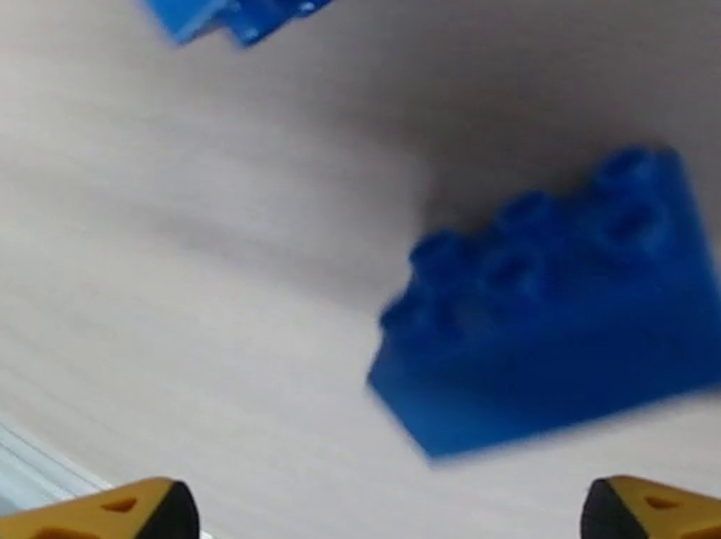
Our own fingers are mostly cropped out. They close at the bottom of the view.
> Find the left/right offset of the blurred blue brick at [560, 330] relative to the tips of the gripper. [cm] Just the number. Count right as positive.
1.6
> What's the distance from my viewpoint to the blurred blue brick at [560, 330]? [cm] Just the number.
6.4
